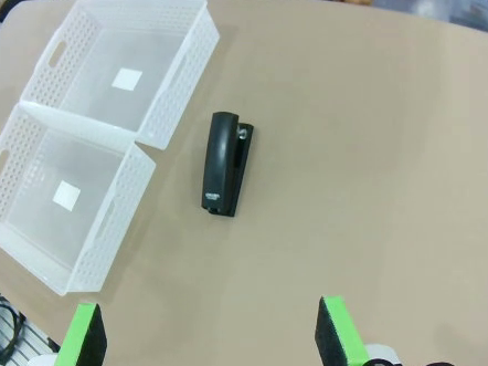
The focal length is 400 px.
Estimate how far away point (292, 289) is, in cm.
42.0
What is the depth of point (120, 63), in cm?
63.8
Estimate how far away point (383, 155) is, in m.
0.416
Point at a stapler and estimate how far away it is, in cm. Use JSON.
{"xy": [224, 160], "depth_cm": 44.7}
